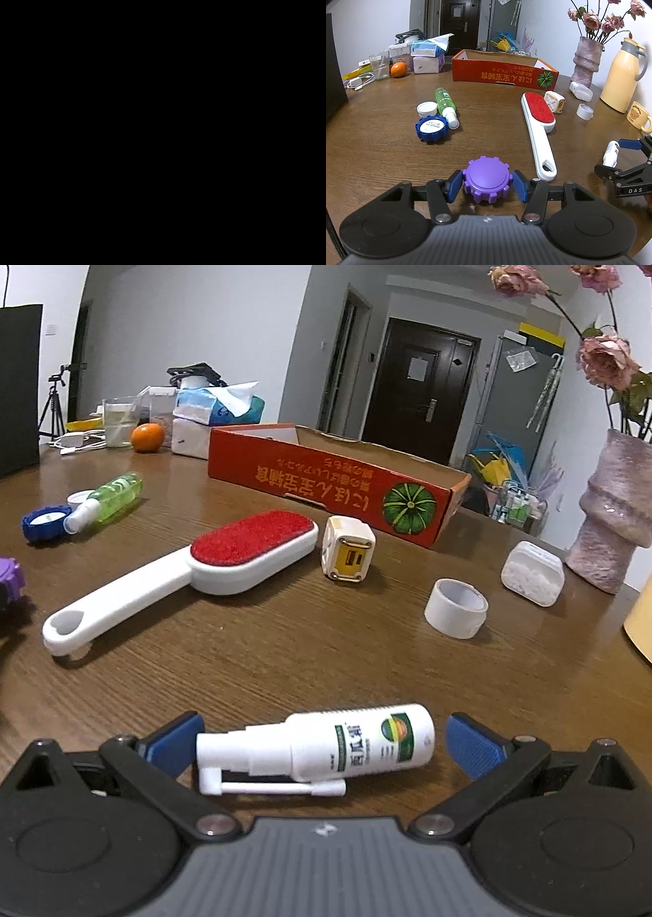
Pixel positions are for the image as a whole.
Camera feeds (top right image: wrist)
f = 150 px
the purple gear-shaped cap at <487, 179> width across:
44 millimetres.
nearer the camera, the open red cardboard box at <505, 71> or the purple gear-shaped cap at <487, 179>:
The purple gear-shaped cap.
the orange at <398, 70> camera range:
434 millimetres.
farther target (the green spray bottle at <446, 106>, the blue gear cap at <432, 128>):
The green spray bottle.
